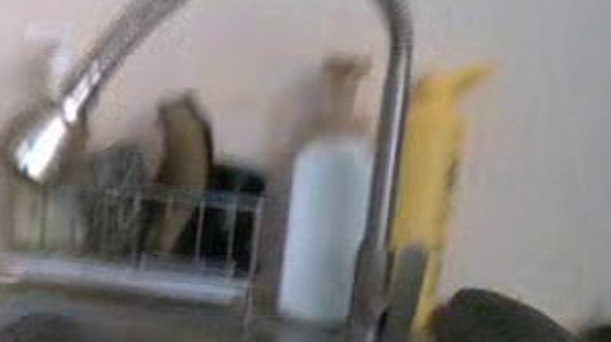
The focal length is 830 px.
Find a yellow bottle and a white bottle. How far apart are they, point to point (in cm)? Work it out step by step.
Yellow bottle: at (432, 145), depth ≈ 54.7 cm
White bottle: at (335, 165), depth ≈ 56.7 cm
Gap in the image plane ≈ 6.3 cm
Depth gap = 56.7 − 54.7 = 2.0 cm
Distance = √(gap in the image plane² + depth gap²) = √(6.3² + 2.0²) = 6.6 cm
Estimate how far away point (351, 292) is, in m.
0.574
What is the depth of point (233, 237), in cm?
59.1
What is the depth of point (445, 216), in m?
0.566
